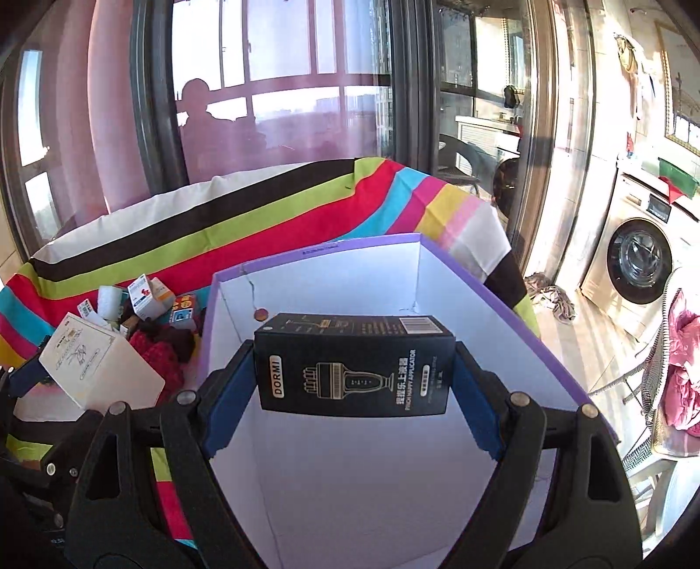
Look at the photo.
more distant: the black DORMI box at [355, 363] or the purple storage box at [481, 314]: the purple storage box
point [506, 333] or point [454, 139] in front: point [506, 333]
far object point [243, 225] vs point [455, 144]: point [455, 144]
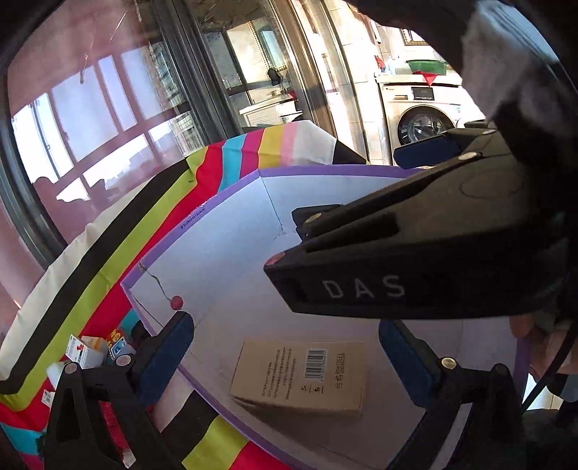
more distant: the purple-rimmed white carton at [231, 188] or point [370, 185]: the purple-rimmed white carton at [231, 188]
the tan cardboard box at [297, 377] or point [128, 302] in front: the tan cardboard box at [297, 377]
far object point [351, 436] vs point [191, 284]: point [191, 284]
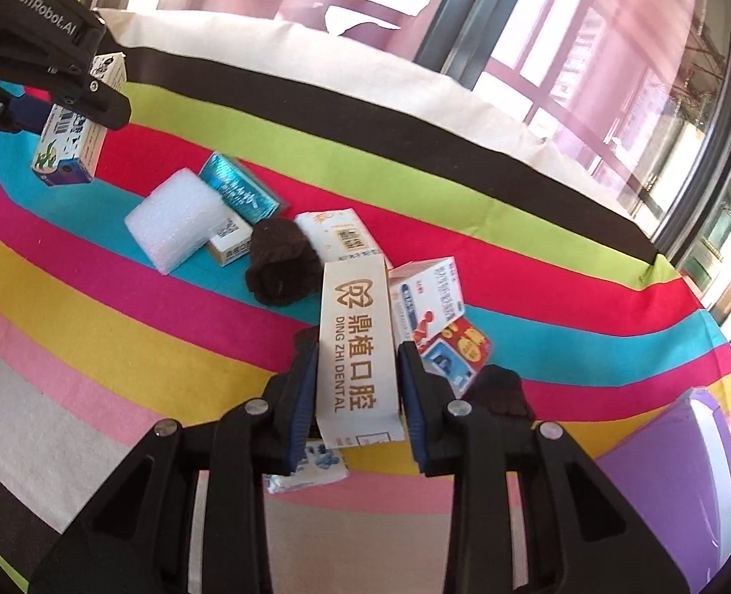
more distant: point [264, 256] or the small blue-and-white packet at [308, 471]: point [264, 256]
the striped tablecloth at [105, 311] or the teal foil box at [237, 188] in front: the striped tablecloth
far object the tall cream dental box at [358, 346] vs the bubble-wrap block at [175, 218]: the bubble-wrap block
